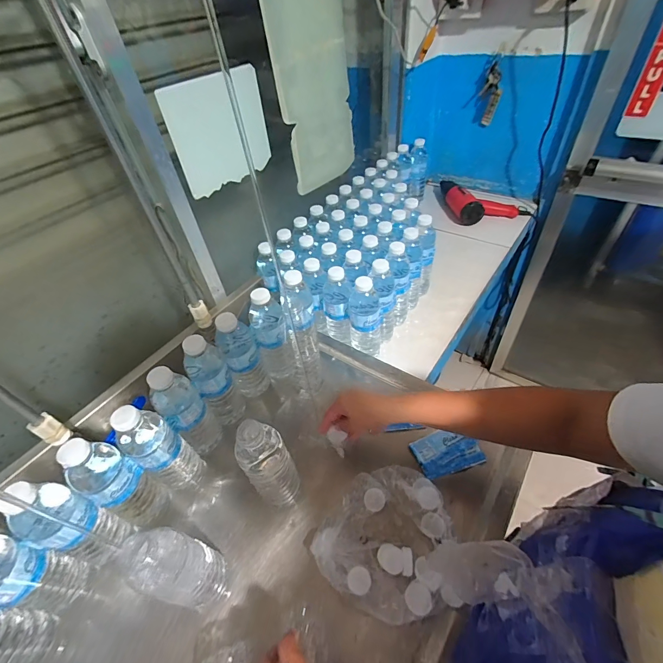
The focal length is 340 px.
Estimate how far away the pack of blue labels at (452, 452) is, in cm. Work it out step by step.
Opposite edges: (417, 463), (477, 441)
Physical span ≈ 10.5 cm
Apparent span = sqrt((477 - 417)^2 + (463 - 441)^2) = 64 px
Depth = focal length * physical span / apparent span = 340 * 10.5 / 64 = 55.8 cm
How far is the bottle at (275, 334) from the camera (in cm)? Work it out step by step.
Opposite edges: (258, 287), (282, 380)
Physical span ≈ 17.7 cm
Apparent span = sqrt((282 - 258)^2 + (380 - 287)^2) = 96 px
Depth = focal length * physical span / apparent span = 340 * 17.7 / 96 = 62.7 cm
